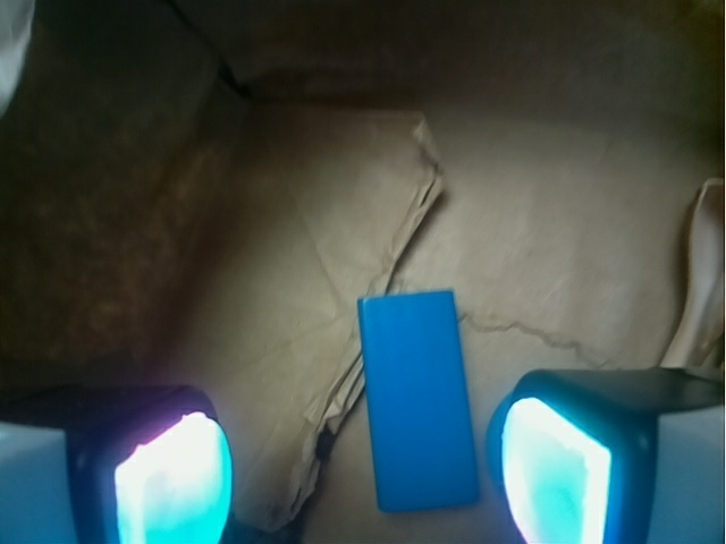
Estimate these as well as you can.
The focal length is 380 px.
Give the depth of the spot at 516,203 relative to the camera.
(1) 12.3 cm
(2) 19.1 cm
1

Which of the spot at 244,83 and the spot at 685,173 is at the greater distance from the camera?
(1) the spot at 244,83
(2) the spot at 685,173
1

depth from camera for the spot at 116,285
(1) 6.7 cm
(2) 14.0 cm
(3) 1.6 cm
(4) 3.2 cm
2

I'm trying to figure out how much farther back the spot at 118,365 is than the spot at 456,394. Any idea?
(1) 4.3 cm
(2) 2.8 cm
1

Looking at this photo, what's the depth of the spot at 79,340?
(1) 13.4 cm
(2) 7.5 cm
1

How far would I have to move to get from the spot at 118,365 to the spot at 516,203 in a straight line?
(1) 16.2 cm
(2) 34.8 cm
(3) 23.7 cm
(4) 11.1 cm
1

